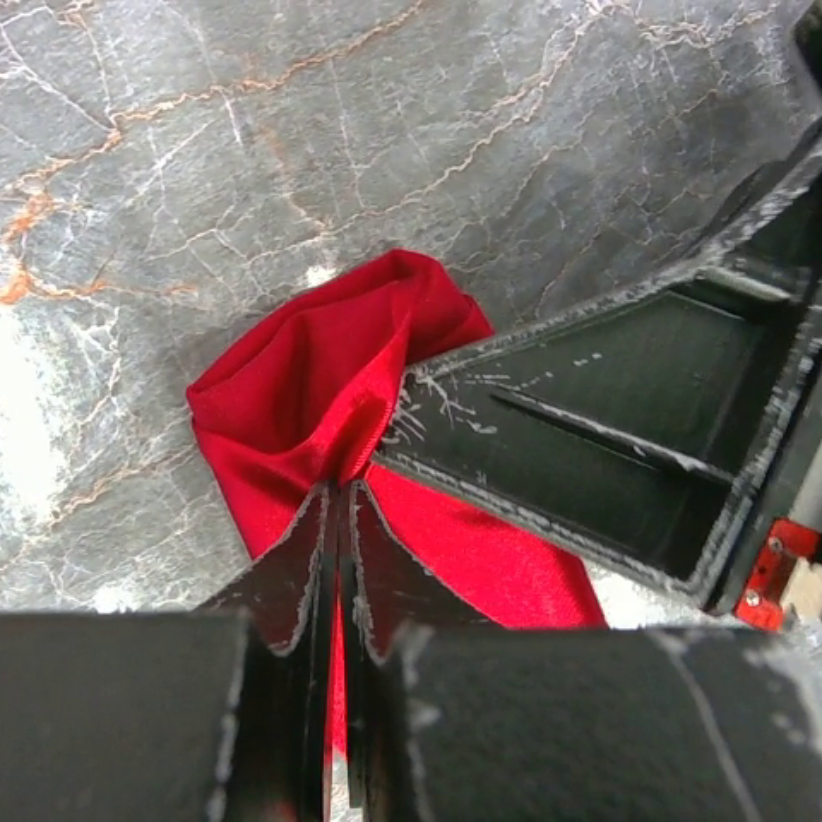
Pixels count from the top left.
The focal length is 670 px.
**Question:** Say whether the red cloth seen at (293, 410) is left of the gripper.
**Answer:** Yes

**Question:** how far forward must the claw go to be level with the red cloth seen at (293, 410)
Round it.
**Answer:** 0.02 m

